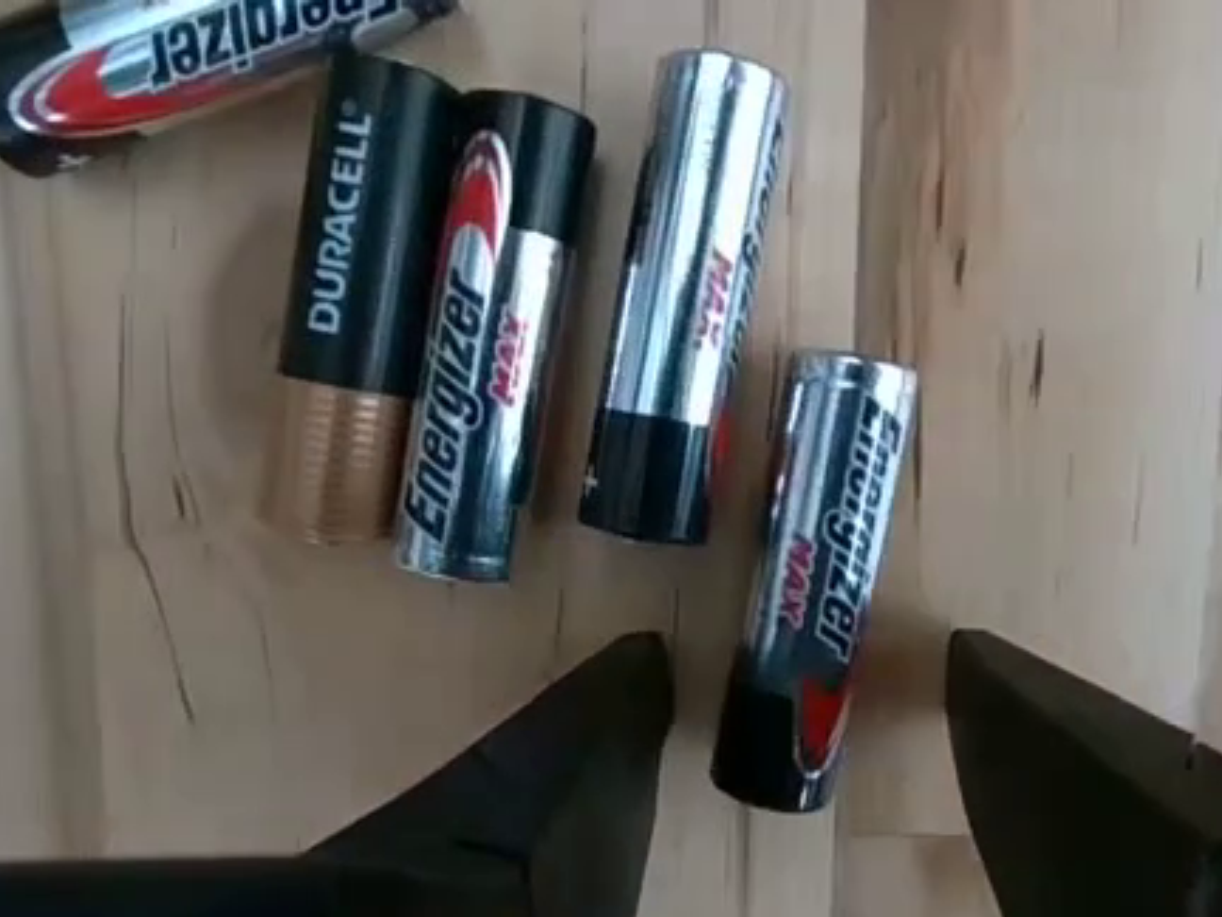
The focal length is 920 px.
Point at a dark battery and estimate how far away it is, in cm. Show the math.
Location: (383, 142)
Opposite edges: (320, 542), (395, 64)
Apparent size = √((395 - 320)² + (542 - 64)²) = 484 px
Physical size ≈ 4.6 cm
Depth = focal length · physical size / apparent size = 920 · 4.6 / 484 = 8.7 cm
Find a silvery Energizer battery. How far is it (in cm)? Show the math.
Location: (847, 397)
Opposite edges: (768, 808), (858, 359)
Apparent size = √((858 - 768)² + (808 - 359)²) = 458 px
Physical size ≈ 4.6 cm
Depth = focal length · physical size / apparent size = 920 · 4.6 / 458 = 9.2 cm
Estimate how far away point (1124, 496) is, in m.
0.100
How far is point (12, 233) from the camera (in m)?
0.093
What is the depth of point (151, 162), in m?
0.093
